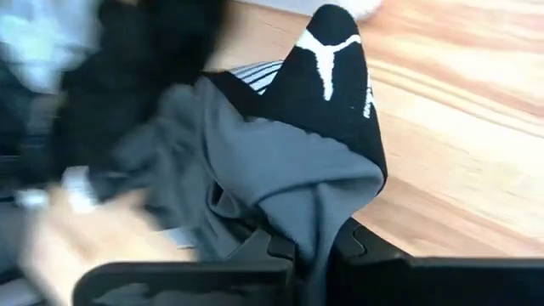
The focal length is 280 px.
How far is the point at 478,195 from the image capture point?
15.2 centimetres

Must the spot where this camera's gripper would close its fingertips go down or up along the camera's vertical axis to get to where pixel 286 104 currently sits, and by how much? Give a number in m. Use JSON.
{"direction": "up", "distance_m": 0.036}

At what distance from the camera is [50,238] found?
0.402 metres

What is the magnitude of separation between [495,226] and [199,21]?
0.248 m

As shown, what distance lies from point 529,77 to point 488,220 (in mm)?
77

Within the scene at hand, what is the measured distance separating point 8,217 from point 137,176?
30.7 cm

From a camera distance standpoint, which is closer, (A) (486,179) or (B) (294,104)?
(B) (294,104)

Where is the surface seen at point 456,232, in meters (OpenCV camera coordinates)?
(0.104, 0.046, 0.158)

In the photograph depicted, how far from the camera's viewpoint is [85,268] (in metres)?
0.361

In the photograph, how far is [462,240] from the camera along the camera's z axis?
157mm

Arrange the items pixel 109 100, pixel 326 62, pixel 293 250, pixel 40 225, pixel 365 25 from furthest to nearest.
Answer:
1. pixel 40 225
2. pixel 109 100
3. pixel 365 25
4. pixel 326 62
5. pixel 293 250

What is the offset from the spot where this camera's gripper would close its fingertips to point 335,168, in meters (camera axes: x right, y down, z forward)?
(0.009, -0.014, -0.018)

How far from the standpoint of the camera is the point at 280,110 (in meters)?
0.101

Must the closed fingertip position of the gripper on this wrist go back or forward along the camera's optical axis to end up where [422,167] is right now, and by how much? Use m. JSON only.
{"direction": "forward", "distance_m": 0.055}

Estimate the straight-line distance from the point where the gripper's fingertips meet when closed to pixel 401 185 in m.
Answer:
0.090

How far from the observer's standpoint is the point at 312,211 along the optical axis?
0.085 meters

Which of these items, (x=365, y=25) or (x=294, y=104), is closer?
(x=294, y=104)

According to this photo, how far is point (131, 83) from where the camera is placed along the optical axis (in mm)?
250

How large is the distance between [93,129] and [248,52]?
0.187 metres

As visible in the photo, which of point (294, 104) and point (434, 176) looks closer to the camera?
point (294, 104)

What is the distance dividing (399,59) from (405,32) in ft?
0.050

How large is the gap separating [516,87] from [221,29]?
0.657ft

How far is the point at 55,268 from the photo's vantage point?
403mm

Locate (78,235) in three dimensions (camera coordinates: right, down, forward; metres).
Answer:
(-0.265, 0.109, 0.362)

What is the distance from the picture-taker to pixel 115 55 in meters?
0.258

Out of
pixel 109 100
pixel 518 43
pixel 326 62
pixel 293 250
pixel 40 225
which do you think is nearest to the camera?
pixel 293 250

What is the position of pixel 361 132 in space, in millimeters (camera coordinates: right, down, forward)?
(29, -7, 96)
